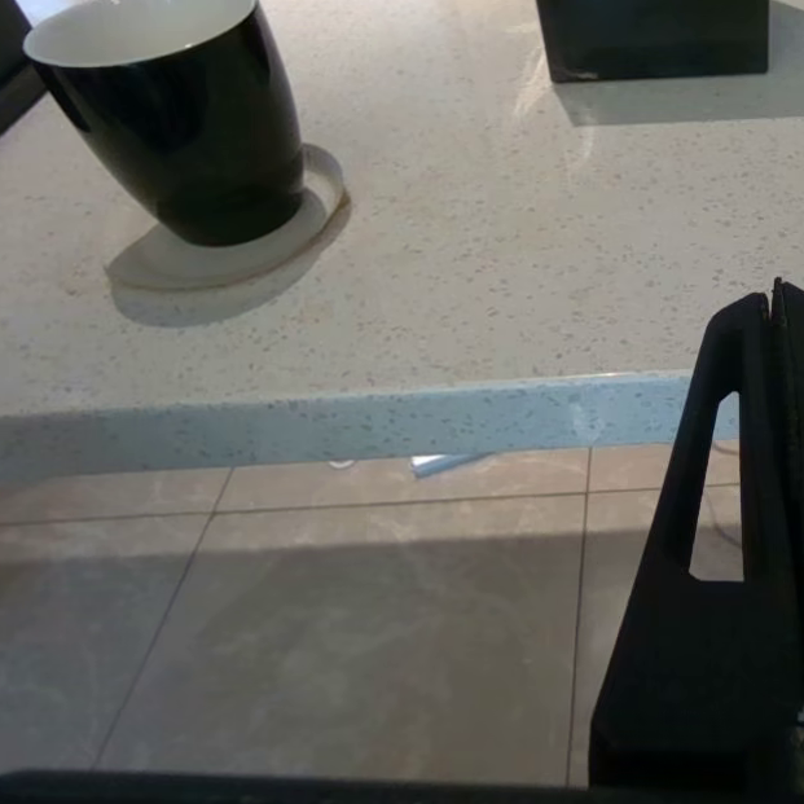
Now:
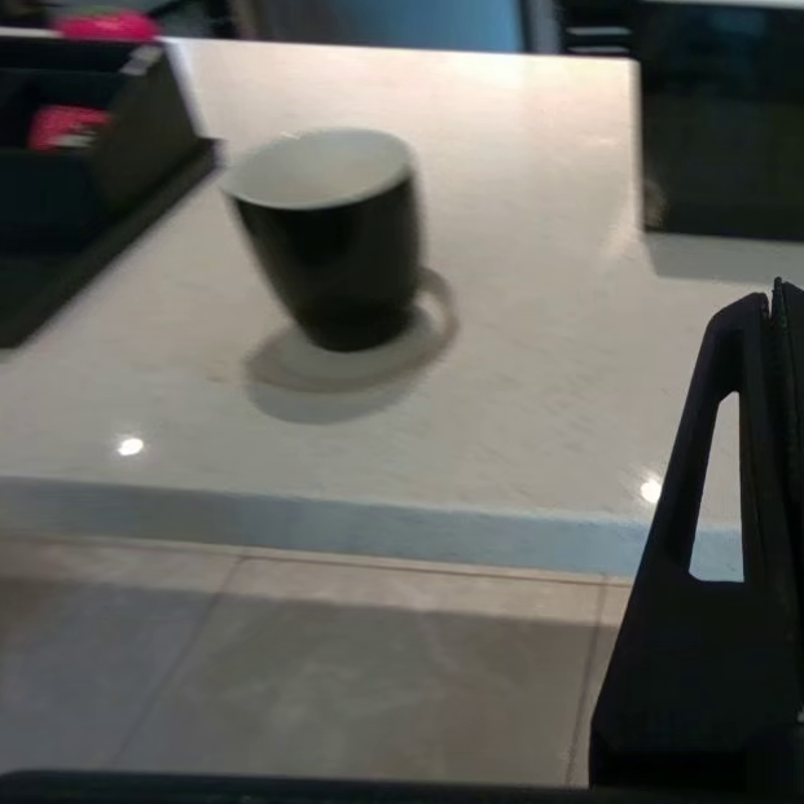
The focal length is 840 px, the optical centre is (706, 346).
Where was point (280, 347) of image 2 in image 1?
[147, 250]
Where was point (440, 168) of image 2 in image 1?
[321, 46]
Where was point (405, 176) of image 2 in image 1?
[251, 20]
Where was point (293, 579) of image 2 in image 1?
[268, 529]
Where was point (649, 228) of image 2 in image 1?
[561, 79]
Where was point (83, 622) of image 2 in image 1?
[57, 599]
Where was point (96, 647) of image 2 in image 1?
[75, 623]
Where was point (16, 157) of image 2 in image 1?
out of view
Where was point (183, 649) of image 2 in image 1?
[165, 612]
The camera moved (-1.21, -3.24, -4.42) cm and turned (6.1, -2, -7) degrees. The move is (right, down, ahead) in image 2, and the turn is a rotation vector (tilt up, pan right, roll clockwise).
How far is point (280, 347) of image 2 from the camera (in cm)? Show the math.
Match in image 1: (147, 250)
Lens distortion: small
Corrected for the turn = (147, 250) rotated by (-6.1, 2, 7) degrees = (204, 277)
Disparity in x = 204 - 280 = -76 px
Pixels from centre = 204 - 706 = -502 px
Depth = (focal length × move right - pixels from centre × move ahead) / disparity = (840 × (-1.21) - (-502) × (-4.42)) / (-76) = (-1016.4 - 2218.84) / (-76) = -3235.24 / (-76) = 42.6 cm
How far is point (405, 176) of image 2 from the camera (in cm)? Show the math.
Match in image 1: (251, 20)
Lens distortion: small
Corrected for the turn = (251, 20) rotated by (-6.1, 2, 7) degrees = (339, 76)
Disparity in y = 76 - 176 = -100 px
Pixels from centre = 76 - 346 = -270 px
Depth = (focal length × move down - pixels from centre × move ahead) / disparity = (840 × (-3.24) - (-270) × (-4.42)) / (-100) = (-2721.6 - 1193.4) / (-100) = -3915 / (-100) = 39.1 cm
